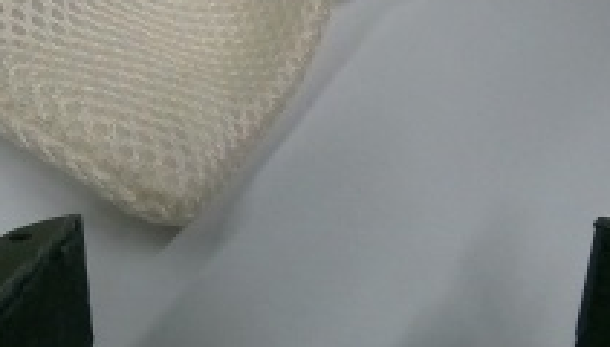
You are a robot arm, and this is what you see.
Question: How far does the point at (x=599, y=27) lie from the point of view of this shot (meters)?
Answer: The estimated depth of the point at (x=599, y=27) from the camera is 0.177 meters.

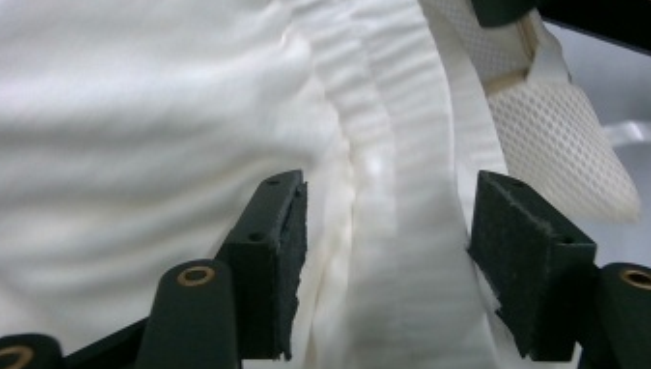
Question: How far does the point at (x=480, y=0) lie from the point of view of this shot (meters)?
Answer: The estimated depth of the point at (x=480, y=0) from the camera is 0.148 meters.

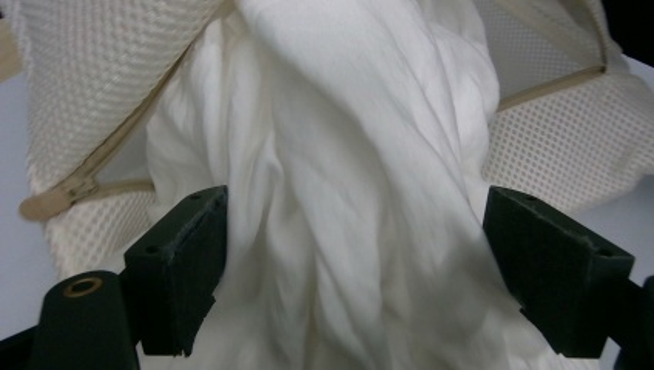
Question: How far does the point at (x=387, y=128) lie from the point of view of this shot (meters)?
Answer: The estimated depth of the point at (x=387, y=128) from the camera is 0.093 meters.

